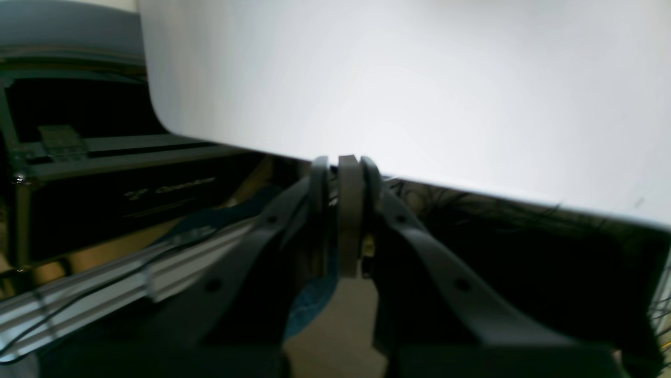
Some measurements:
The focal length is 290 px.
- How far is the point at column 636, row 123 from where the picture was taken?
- 155 millimetres
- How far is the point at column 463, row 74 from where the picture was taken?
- 199 millimetres
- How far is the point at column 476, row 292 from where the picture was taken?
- 61 millimetres
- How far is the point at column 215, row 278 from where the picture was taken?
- 63 millimetres
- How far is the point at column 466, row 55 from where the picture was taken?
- 196 millimetres
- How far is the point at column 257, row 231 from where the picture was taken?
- 78 millimetres
